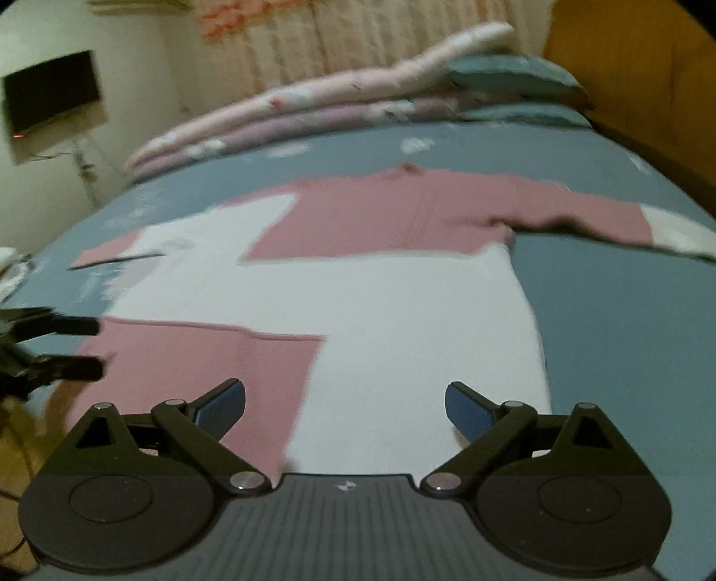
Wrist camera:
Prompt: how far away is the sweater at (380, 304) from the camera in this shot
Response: Its depth is about 25.9 cm.

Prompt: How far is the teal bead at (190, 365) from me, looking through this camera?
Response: I can't tell, because I don't see any teal bead.

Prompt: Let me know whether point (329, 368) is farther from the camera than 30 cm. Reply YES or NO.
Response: NO.

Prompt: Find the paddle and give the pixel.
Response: I can't see the paddle here.

